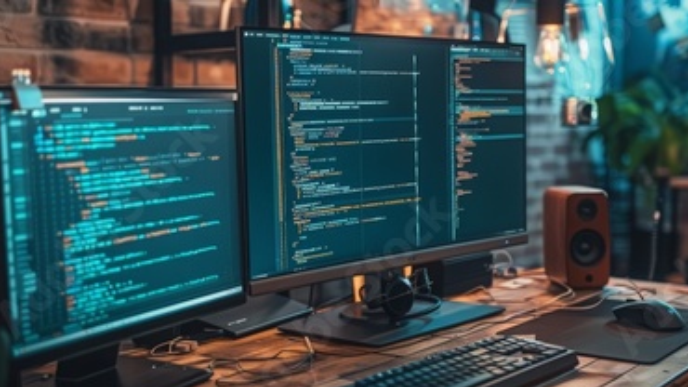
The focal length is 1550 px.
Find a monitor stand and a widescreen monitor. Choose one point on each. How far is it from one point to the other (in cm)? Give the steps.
Monitor stand: pixel (383, 324), depth ≈ 268.5 cm
Widescreen monitor: pixel (110, 233), depth ≈ 216.3 cm
Difference in the image plane ≈ 41.3 cm
Depth difference = 268.5 - 216.3 = 52.2 cm
Distance = √(difference in the image plane² + depth difference²) = √(41.3² + 52.2²) = 66.6 cm
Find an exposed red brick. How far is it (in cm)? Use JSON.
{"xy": [90, 67], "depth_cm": 286.5}
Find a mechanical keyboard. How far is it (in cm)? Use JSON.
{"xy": [452, 382], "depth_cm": 220.6}
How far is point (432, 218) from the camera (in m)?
2.80
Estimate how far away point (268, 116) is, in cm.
245.9
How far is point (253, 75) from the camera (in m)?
2.43
